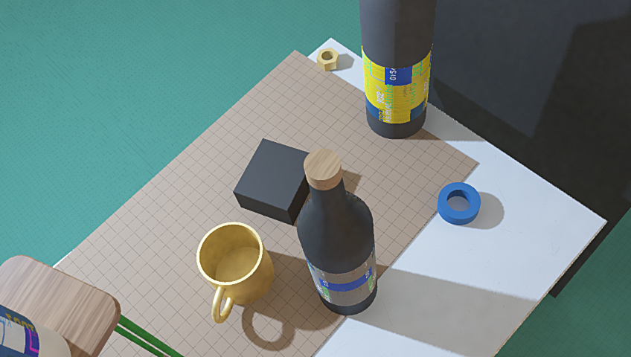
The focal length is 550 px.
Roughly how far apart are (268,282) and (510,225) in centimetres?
32.3

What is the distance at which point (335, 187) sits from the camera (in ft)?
1.498

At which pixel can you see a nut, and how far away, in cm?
[326,55], 89.1 cm

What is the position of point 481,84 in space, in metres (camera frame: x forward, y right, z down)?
(0.954, 0.287, -0.163)

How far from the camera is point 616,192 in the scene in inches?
34.87

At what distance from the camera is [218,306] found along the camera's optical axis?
64.4cm

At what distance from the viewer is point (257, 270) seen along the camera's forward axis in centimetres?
65.5

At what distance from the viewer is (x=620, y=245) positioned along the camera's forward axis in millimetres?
1337

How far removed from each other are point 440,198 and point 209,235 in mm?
303

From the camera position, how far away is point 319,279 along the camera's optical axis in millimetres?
593

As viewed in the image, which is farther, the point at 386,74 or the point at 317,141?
the point at 317,141

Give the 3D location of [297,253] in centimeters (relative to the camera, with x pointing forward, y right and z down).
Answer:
(73.4, -2.4, 9.9)

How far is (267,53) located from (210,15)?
0.287m

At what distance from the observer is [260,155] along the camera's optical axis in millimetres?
761

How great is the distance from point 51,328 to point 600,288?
4.098 feet

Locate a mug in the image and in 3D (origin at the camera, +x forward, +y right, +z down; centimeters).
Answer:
(233, 262), at (73.4, -10.9, 11.2)

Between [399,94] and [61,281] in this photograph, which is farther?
[399,94]

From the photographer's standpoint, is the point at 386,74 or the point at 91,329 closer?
the point at 91,329

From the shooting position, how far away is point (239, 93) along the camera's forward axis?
1.716 m
